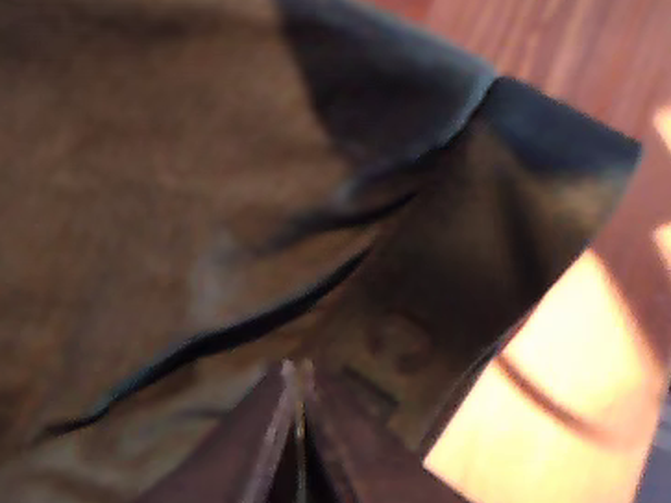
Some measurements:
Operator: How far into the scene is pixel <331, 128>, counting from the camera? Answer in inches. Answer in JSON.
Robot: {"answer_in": 8.1}
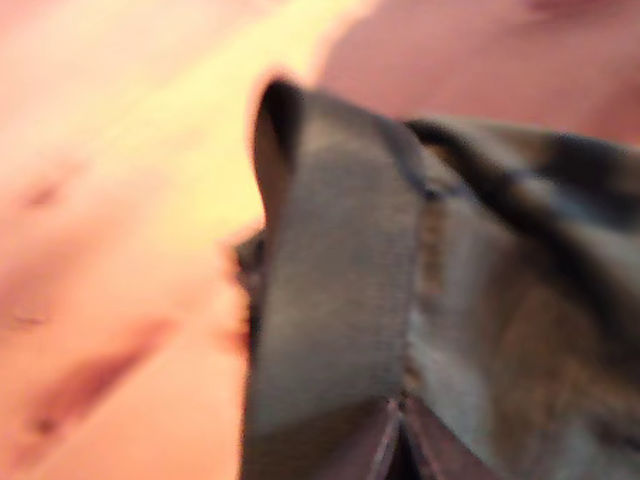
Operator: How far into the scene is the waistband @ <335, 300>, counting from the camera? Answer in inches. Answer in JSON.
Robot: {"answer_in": 5.7}
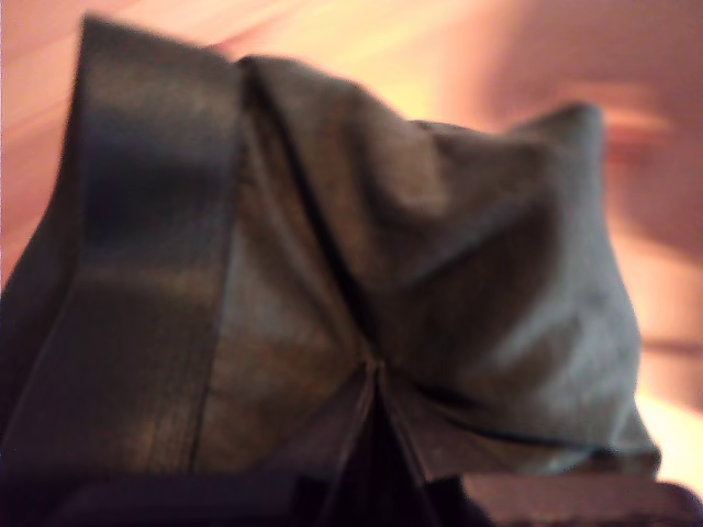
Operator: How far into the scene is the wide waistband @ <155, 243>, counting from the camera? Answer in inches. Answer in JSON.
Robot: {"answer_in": 6.5}
